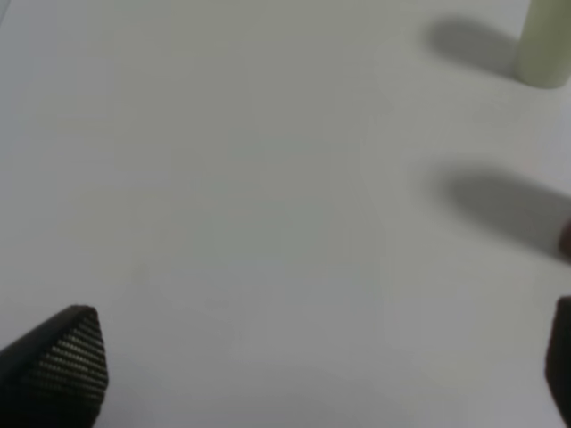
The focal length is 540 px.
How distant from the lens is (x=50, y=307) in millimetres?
317
